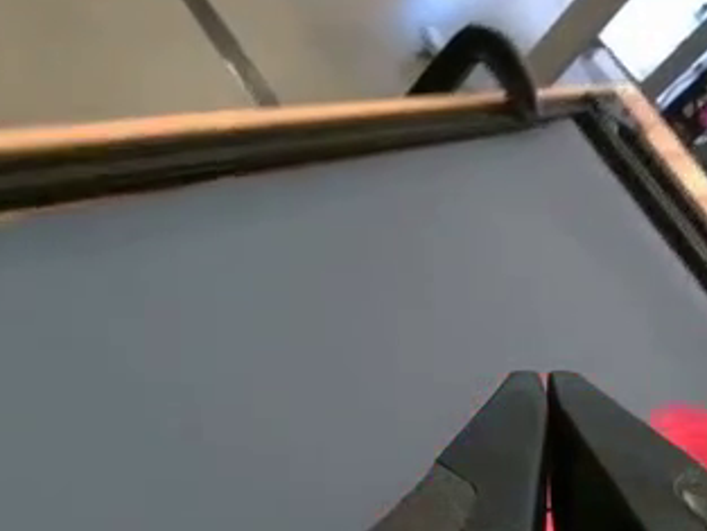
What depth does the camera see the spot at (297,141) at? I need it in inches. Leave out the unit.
17.2
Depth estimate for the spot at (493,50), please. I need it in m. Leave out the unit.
0.553
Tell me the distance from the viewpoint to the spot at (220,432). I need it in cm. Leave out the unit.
33.3
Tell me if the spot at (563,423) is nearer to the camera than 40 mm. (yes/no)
No
